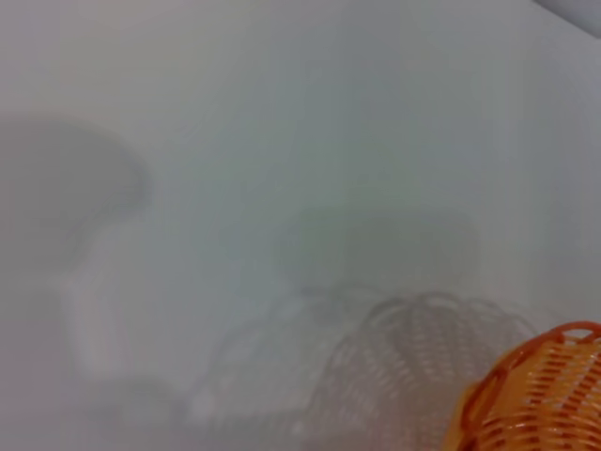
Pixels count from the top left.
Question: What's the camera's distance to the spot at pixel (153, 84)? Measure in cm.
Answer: 22.1 cm

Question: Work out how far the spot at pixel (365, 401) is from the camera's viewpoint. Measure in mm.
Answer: 238 mm

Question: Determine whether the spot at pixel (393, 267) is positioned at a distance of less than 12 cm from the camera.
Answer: no

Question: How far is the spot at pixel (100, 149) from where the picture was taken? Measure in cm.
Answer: 20.3 cm

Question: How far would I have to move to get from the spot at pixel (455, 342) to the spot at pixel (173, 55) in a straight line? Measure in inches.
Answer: 7.1 in

